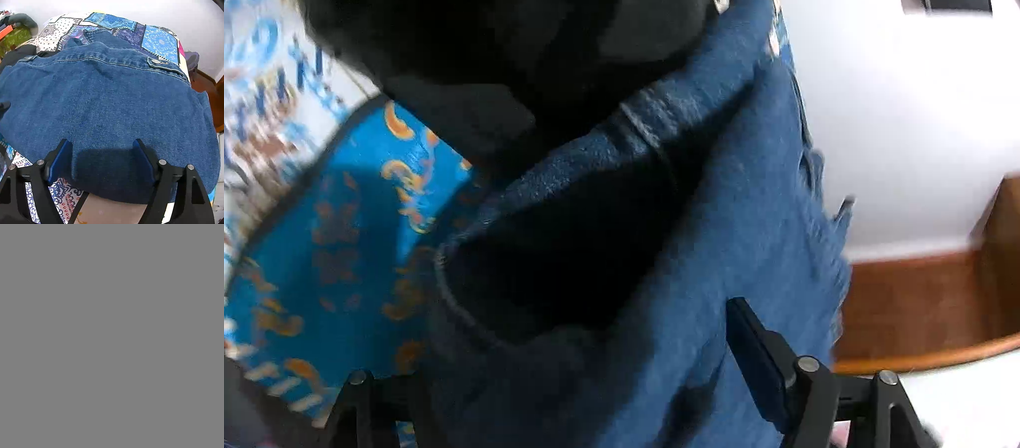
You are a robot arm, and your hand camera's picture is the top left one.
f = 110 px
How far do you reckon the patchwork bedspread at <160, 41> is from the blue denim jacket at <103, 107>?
Around 19.5 inches

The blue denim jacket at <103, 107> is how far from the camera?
Around 5.4 inches

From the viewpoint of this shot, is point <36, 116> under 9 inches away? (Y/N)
Y

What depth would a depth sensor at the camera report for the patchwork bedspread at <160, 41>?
Around 15.6 inches

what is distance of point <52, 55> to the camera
Around 11.2 inches

